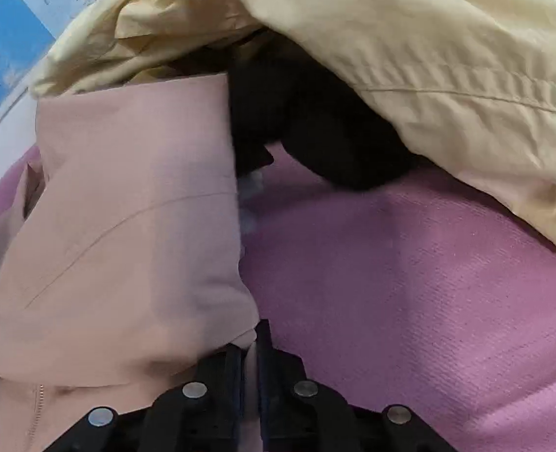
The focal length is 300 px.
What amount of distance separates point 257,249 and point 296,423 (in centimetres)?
11.1

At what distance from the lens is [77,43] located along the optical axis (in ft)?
0.44

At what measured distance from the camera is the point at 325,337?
124mm

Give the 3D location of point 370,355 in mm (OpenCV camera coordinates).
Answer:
(39, 52, 112)

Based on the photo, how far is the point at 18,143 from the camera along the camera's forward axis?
0.33 meters

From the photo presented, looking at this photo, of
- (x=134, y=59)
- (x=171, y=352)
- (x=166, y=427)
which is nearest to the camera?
(x=166, y=427)

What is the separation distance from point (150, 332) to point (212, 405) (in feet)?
0.12

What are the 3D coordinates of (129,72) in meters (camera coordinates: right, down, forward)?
(-0.082, -0.092, 0.143)

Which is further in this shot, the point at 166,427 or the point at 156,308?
the point at 156,308

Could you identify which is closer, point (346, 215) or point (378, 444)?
point (378, 444)

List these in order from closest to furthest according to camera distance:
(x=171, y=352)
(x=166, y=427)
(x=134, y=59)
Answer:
(x=166, y=427) < (x=171, y=352) < (x=134, y=59)

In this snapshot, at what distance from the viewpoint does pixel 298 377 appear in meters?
0.08

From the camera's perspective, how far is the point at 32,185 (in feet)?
0.90

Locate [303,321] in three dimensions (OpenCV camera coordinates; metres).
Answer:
(0.012, 0.043, 0.133)

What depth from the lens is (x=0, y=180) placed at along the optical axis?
36.1cm

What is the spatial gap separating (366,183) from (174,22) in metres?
0.13

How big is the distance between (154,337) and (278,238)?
0.09m

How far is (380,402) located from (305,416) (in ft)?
0.18

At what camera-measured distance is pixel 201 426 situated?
0.06 m

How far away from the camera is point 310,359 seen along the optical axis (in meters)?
0.12

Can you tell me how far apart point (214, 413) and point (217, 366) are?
22 mm

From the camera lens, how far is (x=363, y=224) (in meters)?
0.15

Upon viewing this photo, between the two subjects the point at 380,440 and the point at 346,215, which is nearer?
the point at 380,440
